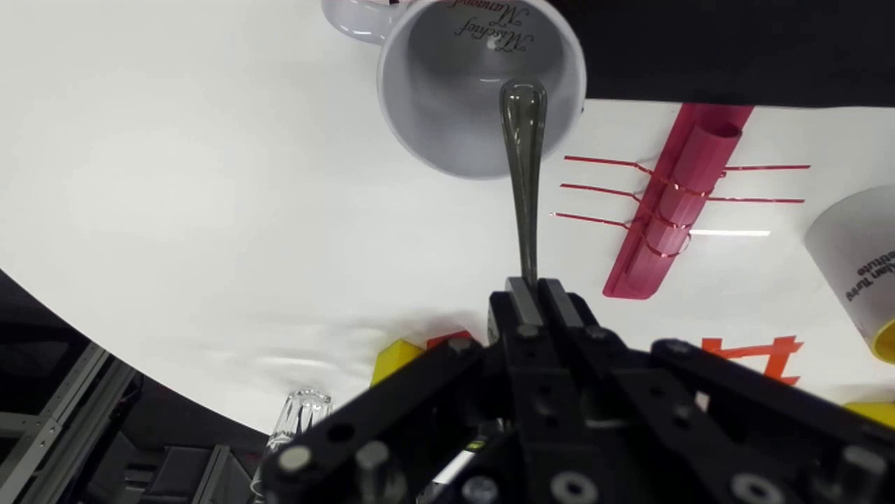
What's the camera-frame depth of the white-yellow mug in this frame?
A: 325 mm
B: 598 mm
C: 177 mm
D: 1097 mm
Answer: A: 325 mm
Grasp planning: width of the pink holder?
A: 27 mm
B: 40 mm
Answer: B: 40 mm
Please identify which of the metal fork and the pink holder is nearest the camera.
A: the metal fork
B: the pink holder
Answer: A: the metal fork
